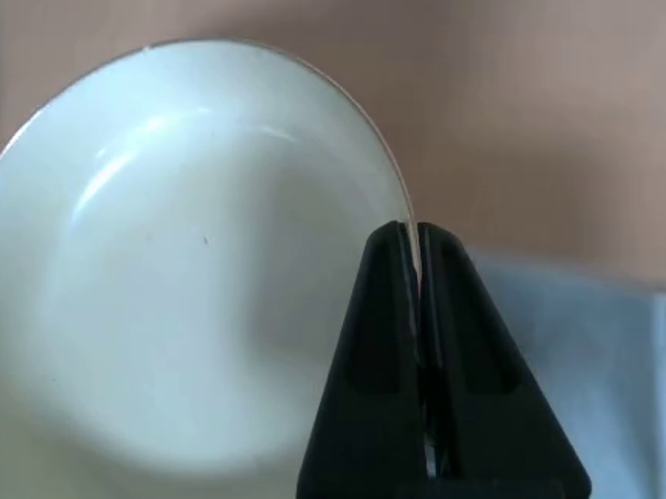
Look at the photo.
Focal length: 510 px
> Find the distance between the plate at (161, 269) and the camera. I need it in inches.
about 8.1 inches
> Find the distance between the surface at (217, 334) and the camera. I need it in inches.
about 7.8 inches
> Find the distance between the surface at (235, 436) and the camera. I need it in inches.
about 7.3 inches
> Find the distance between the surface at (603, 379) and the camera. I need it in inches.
about 33.0 inches
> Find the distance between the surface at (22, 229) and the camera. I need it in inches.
about 8.1 inches
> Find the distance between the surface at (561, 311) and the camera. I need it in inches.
about 34.4 inches
